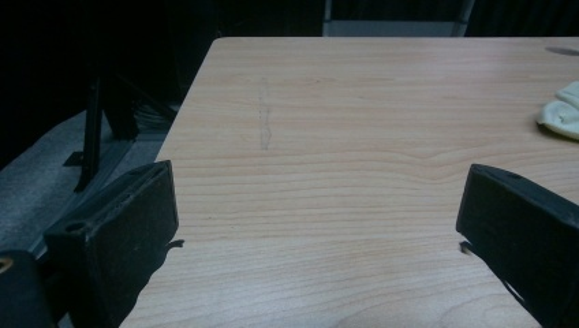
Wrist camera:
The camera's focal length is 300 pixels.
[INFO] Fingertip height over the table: 57 mm
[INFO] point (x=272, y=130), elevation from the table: 0 mm
